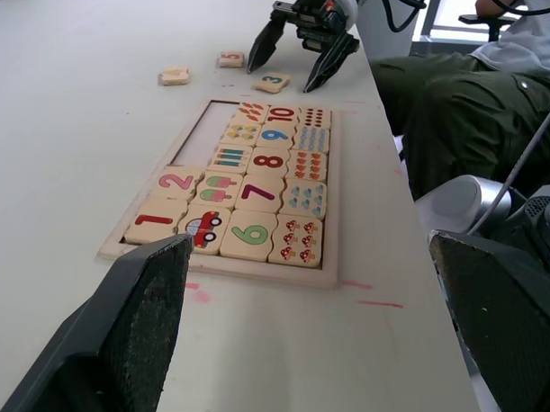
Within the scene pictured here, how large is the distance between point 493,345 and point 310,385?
91mm

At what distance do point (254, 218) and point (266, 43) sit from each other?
25.9cm

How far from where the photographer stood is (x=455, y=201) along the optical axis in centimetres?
42.9

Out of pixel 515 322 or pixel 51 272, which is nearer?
pixel 515 322

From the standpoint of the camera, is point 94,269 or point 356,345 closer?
point 356,345

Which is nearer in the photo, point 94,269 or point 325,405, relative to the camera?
point 325,405

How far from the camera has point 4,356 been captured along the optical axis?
0.15m

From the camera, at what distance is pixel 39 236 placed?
0.655ft

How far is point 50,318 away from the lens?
163 millimetres

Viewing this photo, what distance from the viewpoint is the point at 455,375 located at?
15.3 centimetres

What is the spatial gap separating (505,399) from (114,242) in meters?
0.19

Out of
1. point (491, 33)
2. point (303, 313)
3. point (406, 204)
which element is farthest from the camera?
point (491, 33)

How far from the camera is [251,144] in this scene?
0.28 meters

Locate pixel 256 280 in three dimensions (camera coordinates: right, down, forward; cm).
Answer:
(-1.0, 3.8, 18.5)

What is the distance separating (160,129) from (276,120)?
9.8cm

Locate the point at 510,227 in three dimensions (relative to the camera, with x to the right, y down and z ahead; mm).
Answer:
(238, 21, 351)

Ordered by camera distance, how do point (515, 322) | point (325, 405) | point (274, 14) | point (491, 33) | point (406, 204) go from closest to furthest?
point (515, 322)
point (325, 405)
point (406, 204)
point (274, 14)
point (491, 33)

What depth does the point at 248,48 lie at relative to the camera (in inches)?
17.95

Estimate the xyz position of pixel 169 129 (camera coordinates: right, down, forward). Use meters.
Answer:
(-0.087, -0.063, 0.295)

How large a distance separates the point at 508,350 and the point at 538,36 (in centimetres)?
113.5

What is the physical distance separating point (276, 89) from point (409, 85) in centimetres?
58.8

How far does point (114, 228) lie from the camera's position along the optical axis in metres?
0.21

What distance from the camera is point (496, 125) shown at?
655 millimetres
